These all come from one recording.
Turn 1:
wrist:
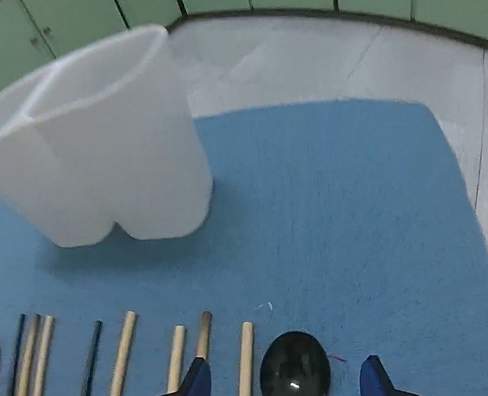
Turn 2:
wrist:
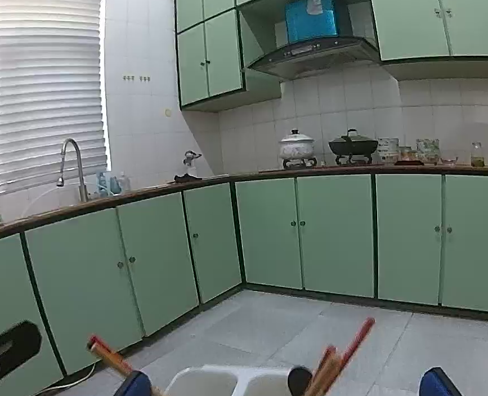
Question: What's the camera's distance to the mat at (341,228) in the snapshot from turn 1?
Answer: 8.3 in

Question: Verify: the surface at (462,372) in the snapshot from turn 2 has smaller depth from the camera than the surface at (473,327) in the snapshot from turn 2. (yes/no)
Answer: Yes

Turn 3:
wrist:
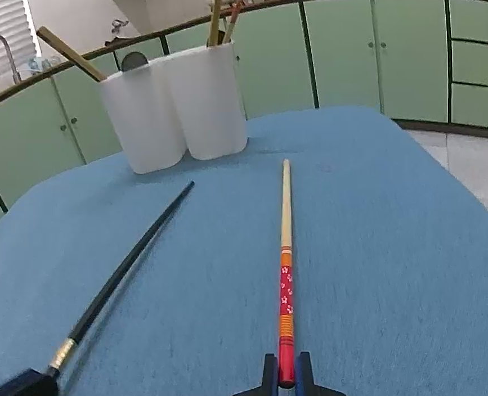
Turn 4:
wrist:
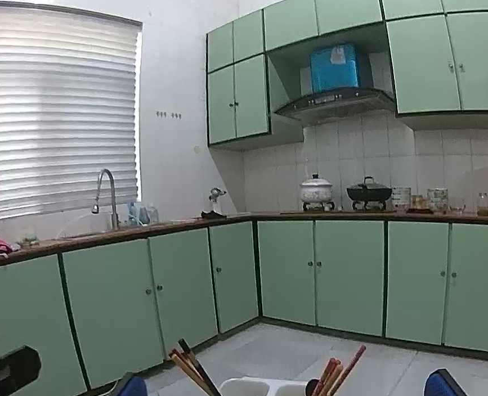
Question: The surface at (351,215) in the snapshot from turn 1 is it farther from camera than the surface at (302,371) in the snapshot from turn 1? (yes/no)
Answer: Yes

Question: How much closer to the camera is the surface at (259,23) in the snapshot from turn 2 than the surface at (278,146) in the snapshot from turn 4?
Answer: 22.4 in

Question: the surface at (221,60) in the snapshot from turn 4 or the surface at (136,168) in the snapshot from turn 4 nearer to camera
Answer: The surface at (136,168) in the snapshot from turn 4

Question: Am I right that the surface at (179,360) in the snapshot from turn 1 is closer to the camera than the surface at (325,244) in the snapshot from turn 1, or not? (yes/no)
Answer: Yes

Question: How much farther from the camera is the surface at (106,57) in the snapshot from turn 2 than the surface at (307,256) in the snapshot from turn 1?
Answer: 76.9 in

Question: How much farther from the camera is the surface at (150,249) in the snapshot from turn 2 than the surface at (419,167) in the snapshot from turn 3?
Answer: 58.2 in

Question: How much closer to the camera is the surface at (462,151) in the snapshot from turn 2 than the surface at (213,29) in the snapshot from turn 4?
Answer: 39.0 in

